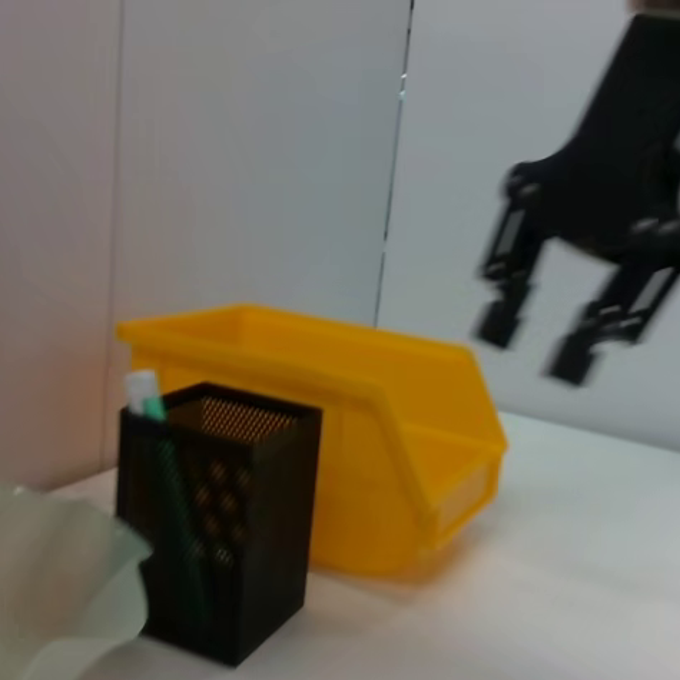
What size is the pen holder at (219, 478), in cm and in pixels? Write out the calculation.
True size ≈ 13.1 cm
Edge pixels: (199, 653), (223, 388)
Apparent size = √((223 − 199)² + (653 − 388)²) = 266 px
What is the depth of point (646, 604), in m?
0.510
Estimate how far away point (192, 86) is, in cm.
63.1
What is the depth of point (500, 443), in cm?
57.5
